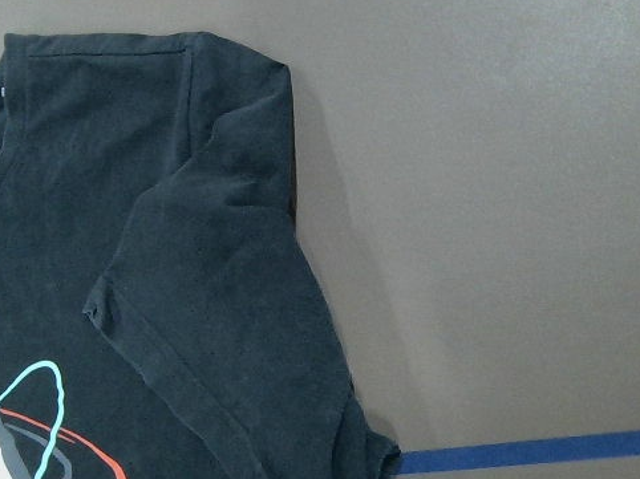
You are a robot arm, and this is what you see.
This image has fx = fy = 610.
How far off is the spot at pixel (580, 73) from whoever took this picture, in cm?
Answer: around 27.6 cm
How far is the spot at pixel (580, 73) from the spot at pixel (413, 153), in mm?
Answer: around 80 mm
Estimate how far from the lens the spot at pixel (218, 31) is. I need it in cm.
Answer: around 34.5 cm
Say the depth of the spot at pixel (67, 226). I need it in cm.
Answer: around 36.0 cm
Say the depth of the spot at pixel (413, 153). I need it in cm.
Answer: around 29.7 cm
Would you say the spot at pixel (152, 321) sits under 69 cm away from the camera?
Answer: yes
